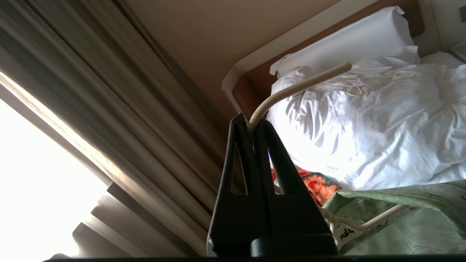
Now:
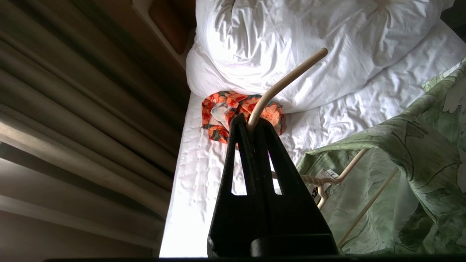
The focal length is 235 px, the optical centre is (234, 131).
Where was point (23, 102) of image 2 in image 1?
[132, 153]
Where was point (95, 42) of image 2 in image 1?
[187, 110]
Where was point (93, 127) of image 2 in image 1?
[174, 178]
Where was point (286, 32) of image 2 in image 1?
[347, 124]
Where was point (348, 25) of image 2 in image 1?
[409, 122]
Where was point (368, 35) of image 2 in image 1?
[432, 133]
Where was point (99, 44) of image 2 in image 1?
[190, 111]
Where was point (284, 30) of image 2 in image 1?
[346, 122]
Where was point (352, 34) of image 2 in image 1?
[413, 130]
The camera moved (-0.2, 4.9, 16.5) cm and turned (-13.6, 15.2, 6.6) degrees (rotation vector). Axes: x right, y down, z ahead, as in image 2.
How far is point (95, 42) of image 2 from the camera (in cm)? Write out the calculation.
Same point in image 1: (187, 110)
Lens distortion: small
Without the rotation = (187, 110) rotated by (13.6, -15.2, -6.6) degrees = (106, 57)
Shift in y = 57 − 42 = 15 px
Pixels from centre = 57 − 131 = -74 px
Depth = (focal length × move down − pixels from centre × move ahead) ÷ shift = (235 × 4.9 − (-74) × 16.5) ÷ 15 = (1151.5 − (-1221)) ÷ 15 = 2372.5 ÷ 15 = 158.2 cm
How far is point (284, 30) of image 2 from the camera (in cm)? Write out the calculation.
Same point in image 1: (346, 122)
Lens distortion: small
Without the rotation = (346, 122) rotated by (13.6, -15.2, -6.6) degrees = (275, 59)
Shift in y = 59 − 30 = 29 px
Pixels from centre = 59 − 131 = -72 px
Depth = (focal length × move down − pixels from centre × move ahead) ÷ shift = (235 × 4.9 − (-72) × 16.5) ÷ 29 = (1151.5 − (-1188)) ÷ 29 = 2339.5 ÷ 29 = 80.7 cm
